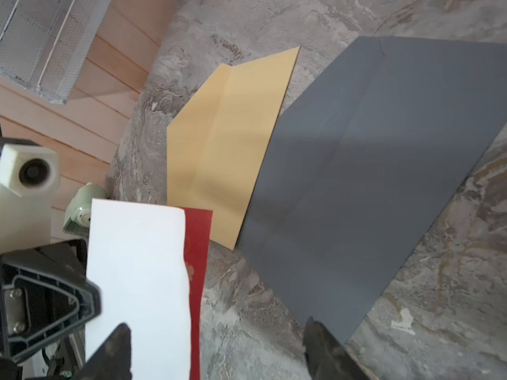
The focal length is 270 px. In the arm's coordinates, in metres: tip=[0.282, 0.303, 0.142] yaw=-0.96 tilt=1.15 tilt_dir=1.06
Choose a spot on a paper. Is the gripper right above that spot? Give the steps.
Paper: at (219, 132)
Where the gripper would land: (360, 341)
Gap right in the picture ≈ -0.126 m
Gap up in the picture ≈ 0.228 m
Picture right, in the arm's axes = (cos(yaw), sin(yaw)) = (cos(-0.96), sin(-0.96)) = (0.574, -0.819)
Picture up, in the arm's axes = (-sin(yaw), cos(yaw)) = (0.819, 0.574)
Move = gap right · picture right + gap up · picture up = -0.126 · (0.574, -0.819) + 0.228 · (0.819, 0.574) = (0.114, 0.234) m
Goal = tip + move = (0.282, 0.303) + (0.114, 0.234) = (0.396, 0.537) m
Length of the move = √(0.114² + 0.234²) = 0.260 m
Lined up (within 0.02 m)? 0.260 ≥ 0.02, so no
